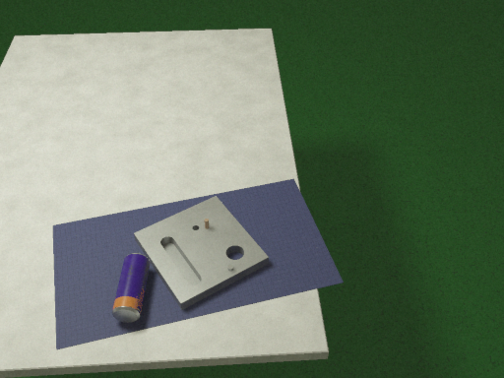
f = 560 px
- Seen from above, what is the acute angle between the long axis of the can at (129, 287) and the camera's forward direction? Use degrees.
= 1
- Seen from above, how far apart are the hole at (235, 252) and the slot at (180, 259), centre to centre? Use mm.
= 115
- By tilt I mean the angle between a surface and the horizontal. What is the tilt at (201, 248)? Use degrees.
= 0
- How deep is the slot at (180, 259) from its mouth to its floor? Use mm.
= 22
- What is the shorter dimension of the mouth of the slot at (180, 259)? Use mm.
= 29
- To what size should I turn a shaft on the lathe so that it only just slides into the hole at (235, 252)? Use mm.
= 39
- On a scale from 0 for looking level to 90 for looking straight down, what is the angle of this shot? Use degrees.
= 45
